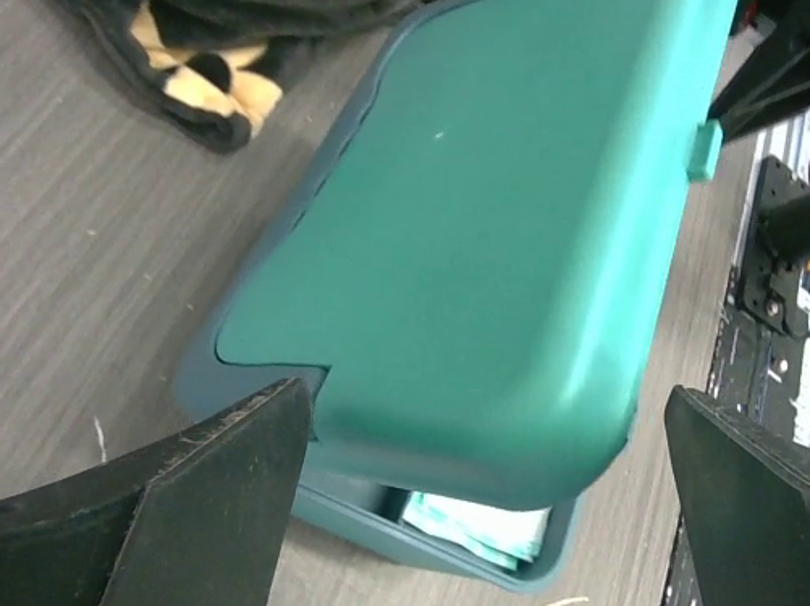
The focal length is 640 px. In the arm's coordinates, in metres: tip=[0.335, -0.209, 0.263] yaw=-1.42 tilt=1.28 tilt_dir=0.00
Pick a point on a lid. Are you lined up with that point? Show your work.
Lid: pixel (471, 272)
Where the gripper would land if it went straight down: (485, 394)
Gap right in the image ≈ -0.002 m
Gap up in the image ≈ 0.035 m
Image right, in the arm's axes = (cos(yaw), sin(yaw)) = (cos(-1.42), sin(-1.42)) = (0.150, -0.989)
Image up, in the arm's axes = (-sin(yaw), cos(yaw)) = (0.989, 0.150)
Move = gap right × image right + gap up × image up = -0.002 × (0.150, -0.989) + 0.035 × (0.989, 0.150) = (0.034, 0.007) m
New position = tip + move = (0.335, -0.209) + (0.034, 0.007) = (0.369, -0.202) m
Length of the move = √(0.034² + 0.007²) = 0.035 m
Lined up (within 0.02 m)? 0.035 ≥ 0.02, so no
